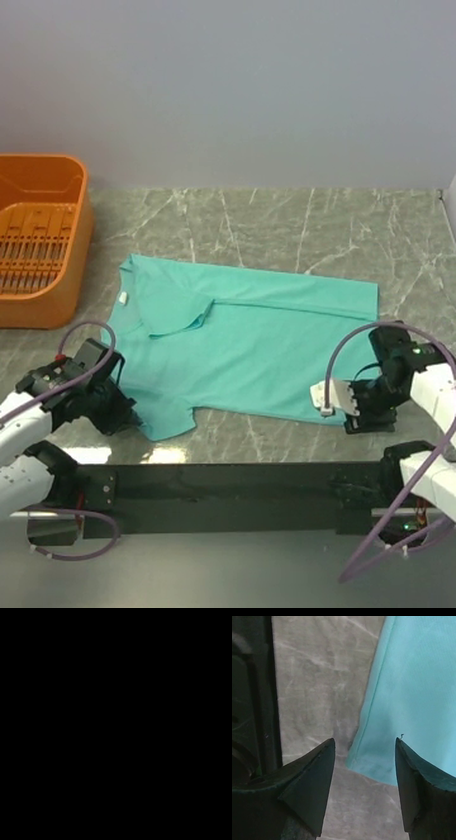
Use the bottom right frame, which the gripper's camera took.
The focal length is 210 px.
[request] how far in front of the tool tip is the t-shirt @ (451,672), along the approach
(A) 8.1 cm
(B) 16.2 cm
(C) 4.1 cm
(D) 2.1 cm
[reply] C
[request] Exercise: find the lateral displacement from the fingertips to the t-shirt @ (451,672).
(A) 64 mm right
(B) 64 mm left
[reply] A
